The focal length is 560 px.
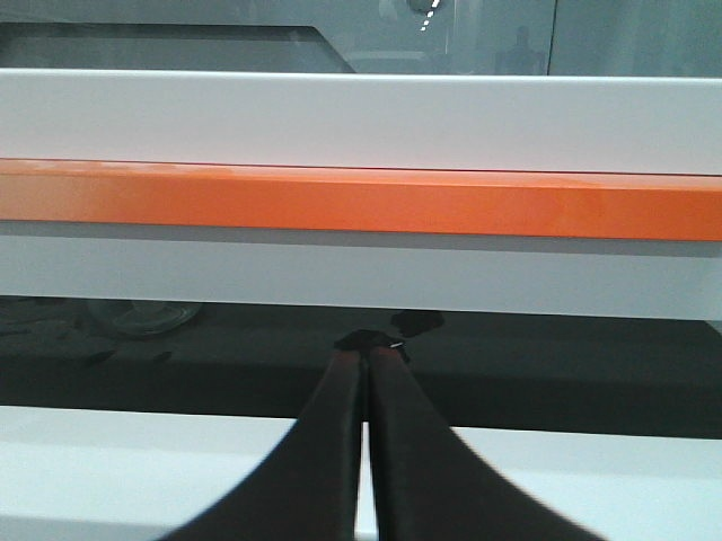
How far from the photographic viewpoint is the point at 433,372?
361mm

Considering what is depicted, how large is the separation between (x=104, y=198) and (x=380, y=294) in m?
0.118

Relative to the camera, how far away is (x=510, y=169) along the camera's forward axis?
0.229m

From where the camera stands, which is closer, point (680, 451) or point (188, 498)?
point (188, 498)

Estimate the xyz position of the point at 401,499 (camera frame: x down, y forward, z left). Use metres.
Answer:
(0.031, 0.070, -0.005)

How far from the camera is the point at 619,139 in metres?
0.222

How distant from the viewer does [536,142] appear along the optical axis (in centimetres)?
22.4

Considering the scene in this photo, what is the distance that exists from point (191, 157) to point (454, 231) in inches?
4.53

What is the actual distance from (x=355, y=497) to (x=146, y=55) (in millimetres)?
998

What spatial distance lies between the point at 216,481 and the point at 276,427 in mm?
40

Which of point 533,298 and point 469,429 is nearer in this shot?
point 533,298

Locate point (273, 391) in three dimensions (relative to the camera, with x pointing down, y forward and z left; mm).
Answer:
(84, 336, 53)

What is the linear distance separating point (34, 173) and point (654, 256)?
0.810 feet

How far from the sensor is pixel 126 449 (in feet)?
0.825

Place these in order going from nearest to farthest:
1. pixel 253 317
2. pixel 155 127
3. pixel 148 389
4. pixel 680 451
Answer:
1. pixel 155 127
2. pixel 680 451
3. pixel 148 389
4. pixel 253 317

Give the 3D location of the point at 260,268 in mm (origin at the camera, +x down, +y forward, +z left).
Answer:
(7, 237, 43)

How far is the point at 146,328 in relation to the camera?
0.406 m

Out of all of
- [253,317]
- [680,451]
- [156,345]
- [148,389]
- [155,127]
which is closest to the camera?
[155,127]

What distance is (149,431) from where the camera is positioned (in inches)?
10.38

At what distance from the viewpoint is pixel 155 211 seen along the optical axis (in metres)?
0.220

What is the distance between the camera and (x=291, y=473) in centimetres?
7.3

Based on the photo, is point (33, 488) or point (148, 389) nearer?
point (33, 488)

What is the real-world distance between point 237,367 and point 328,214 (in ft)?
0.600
